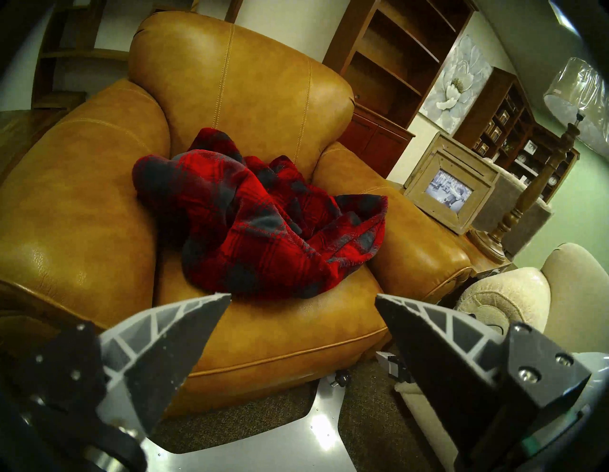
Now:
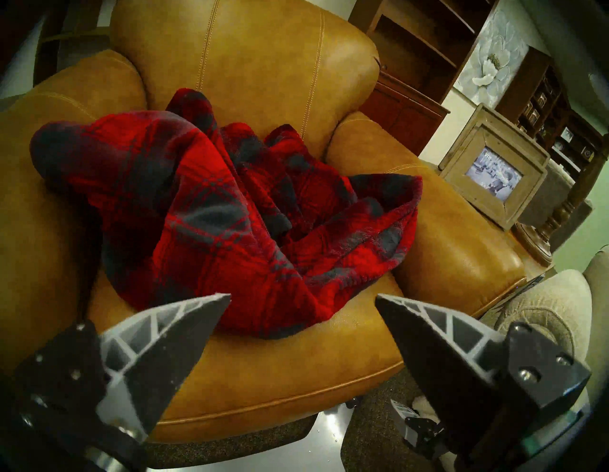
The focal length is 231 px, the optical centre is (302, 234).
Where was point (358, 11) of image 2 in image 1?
[335, 46]
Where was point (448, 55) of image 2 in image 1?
[413, 84]
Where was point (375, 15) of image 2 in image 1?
[350, 52]
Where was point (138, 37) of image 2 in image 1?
[160, 76]
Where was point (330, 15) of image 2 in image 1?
[315, 63]
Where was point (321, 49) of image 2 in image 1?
[309, 94]
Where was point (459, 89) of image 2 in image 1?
[424, 113]
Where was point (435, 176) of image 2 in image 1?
[399, 195]
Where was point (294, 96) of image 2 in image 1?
[288, 132]
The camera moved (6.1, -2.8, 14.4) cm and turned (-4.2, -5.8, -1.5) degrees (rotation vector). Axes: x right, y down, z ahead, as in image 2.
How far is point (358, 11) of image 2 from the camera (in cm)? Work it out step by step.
Same point in image 1: (335, 46)
Lens distortion: too large to triangulate
Estimated depth ≈ 121.9 cm
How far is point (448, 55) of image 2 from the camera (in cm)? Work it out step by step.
Same point in image 1: (413, 84)
Lens distortion: too large to triangulate
Estimated depth ≈ 153.7 cm
